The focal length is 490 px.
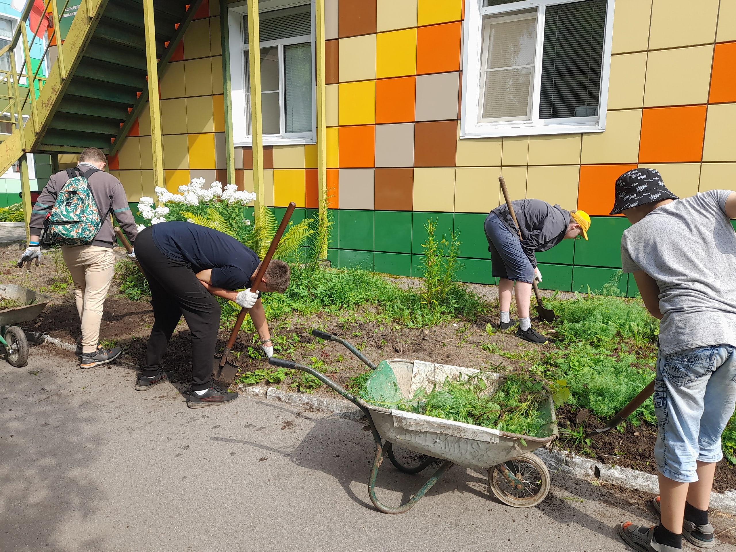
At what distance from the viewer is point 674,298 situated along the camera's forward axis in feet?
7.24

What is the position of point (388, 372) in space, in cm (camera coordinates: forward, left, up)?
(310, -13, -61)

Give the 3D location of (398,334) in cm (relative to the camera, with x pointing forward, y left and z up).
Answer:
(501, -31, -60)

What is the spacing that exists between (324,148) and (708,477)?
6300 millimetres

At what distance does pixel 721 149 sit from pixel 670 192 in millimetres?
4009

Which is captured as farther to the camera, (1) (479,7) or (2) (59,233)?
(1) (479,7)

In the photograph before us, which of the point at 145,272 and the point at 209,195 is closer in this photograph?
the point at 145,272

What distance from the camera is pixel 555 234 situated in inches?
194

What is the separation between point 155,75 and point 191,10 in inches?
69.1

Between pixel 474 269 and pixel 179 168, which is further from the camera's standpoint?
pixel 179 168

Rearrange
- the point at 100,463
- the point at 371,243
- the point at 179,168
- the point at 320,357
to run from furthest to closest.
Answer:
the point at 179,168, the point at 371,243, the point at 320,357, the point at 100,463

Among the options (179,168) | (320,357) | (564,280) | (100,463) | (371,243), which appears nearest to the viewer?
(100,463)

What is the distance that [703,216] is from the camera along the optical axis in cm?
217

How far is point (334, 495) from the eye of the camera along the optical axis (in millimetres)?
2809

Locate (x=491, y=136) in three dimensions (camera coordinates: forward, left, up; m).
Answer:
(6.36, -1.60, 1.81)

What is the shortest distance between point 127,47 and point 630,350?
8.45 meters

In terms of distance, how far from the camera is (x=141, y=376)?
4277 mm

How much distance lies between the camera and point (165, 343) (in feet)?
13.9

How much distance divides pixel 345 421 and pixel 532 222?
109 inches

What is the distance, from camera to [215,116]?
27.7 ft

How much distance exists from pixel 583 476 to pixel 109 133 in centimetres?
964

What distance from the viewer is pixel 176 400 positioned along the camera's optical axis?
4004mm

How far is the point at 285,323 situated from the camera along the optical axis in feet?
17.0
